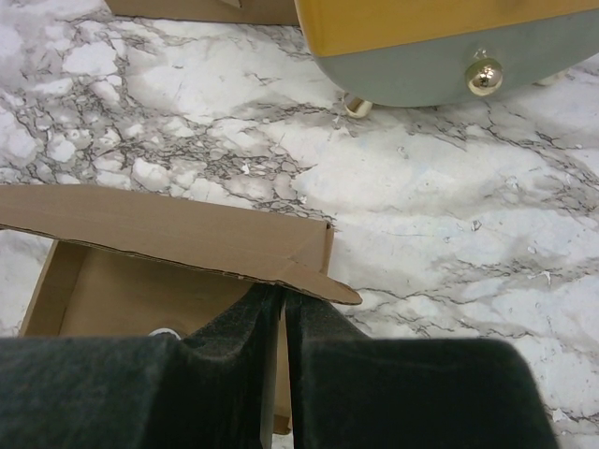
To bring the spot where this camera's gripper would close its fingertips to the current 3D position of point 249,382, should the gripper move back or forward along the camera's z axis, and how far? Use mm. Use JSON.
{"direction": "back", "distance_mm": 92}

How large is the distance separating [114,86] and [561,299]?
410 millimetres

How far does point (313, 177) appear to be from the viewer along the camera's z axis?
0.974 ft

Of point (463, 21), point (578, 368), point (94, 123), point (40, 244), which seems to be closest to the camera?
point (463, 21)

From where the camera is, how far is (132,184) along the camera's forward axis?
0.313m

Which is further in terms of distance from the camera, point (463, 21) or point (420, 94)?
point (420, 94)

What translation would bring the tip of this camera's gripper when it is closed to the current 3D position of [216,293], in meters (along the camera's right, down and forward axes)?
(-0.055, 0.031, 0.122)

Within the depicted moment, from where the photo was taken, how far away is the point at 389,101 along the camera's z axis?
269 mm

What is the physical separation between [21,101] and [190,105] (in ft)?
0.565

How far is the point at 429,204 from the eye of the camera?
11.06 inches

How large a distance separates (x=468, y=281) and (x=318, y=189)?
130 mm

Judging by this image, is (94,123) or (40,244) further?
(94,123)

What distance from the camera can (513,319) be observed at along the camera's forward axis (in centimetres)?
25.3

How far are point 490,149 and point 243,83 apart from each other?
0.215 meters

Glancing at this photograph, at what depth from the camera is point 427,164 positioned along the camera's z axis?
0.290m

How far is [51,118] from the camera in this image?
13.42 inches

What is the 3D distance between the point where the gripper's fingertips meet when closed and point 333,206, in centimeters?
14.7

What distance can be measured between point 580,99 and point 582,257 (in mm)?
130

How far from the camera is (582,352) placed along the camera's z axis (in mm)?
243

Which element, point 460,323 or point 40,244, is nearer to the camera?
point 460,323

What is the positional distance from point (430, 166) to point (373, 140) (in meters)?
0.050

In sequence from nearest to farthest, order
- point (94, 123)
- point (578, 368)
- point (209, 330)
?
point (209, 330)
point (578, 368)
point (94, 123)

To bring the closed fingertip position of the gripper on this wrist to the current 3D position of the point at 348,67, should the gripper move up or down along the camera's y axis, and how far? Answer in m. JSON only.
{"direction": "up", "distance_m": 0.116}

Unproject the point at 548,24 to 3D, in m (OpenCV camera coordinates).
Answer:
(0.143, -0.116, 0.210)

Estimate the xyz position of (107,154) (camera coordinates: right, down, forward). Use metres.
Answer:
(-0.172, -0.063, 0.324)

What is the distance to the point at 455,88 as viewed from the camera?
0.855 feet

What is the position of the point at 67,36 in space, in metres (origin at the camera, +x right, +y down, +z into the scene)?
(-0.235, -0.191, 0.366)
